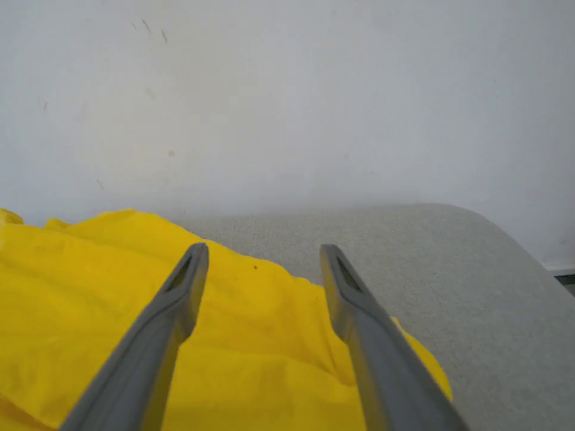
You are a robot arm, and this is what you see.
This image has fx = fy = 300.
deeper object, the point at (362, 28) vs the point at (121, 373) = The point at (362, 28)
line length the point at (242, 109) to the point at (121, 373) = 0.379 m
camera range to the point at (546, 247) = 0.629 m
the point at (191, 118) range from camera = 0.396 m
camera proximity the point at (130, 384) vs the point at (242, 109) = The point at (130, 384)
